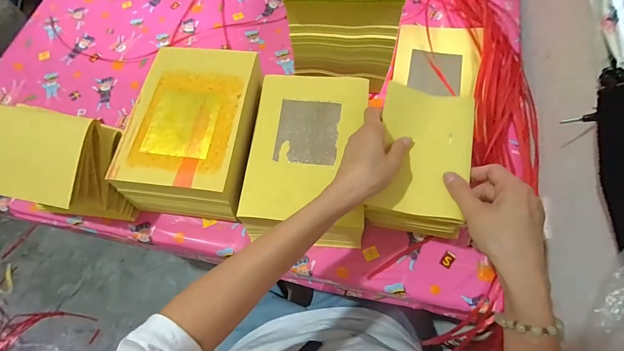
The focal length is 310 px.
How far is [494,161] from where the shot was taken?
0.46 m

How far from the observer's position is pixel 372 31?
17.45 inches

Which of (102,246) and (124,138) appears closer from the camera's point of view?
(124,138)

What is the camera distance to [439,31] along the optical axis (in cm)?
59.2

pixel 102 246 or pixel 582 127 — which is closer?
pixel 582 127

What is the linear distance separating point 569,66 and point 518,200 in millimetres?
299

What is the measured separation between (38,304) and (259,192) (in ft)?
4.33

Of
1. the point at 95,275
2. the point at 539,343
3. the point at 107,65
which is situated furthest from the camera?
the point at 95,275

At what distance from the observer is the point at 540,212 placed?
29.7 cm

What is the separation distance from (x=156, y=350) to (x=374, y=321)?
16.07 inches

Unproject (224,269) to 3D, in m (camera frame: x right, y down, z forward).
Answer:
(-0.080, 0.086, 0.283)

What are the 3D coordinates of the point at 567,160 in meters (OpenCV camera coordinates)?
(0.346, -0.020, 0.419)

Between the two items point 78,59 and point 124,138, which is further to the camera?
point 78,59

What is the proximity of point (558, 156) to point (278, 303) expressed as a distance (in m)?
0.56

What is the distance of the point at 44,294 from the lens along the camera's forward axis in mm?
1176

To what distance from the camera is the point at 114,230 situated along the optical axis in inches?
18.80

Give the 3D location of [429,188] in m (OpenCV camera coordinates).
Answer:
(0.137, 0.015, 0.359)

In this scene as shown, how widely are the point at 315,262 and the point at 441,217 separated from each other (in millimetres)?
189

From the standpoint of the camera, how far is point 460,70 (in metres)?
0.56

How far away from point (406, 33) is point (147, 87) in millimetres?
461

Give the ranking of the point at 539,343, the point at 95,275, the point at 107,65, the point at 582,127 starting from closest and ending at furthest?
the point at 539,343 < the point at 582,127 < the point at 107,65 < the point at 95,275

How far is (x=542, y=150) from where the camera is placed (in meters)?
0.48

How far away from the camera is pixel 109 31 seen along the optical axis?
0.62 meters
